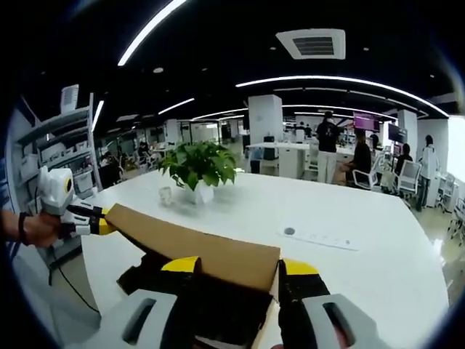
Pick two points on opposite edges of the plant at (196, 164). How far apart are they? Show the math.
True size ~ 16.0 cm
Edge pixels: (194, 143), (198, 181)
Size in the image = sqrt((198 - 194)**2 + (181 - 143)**2) = 38 px
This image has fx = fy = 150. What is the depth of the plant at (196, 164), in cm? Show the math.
Distance = focal length * true size / size in the image = 150 * 16.0 / 38 = 63.2 cm
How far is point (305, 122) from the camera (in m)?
5.42
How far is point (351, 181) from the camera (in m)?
2.00
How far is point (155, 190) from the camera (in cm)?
95.5
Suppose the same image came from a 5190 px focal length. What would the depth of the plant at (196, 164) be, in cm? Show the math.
Distance = focal length * true size / size in the image = 5190 * 16.0 / 38 = 2185.3 cm
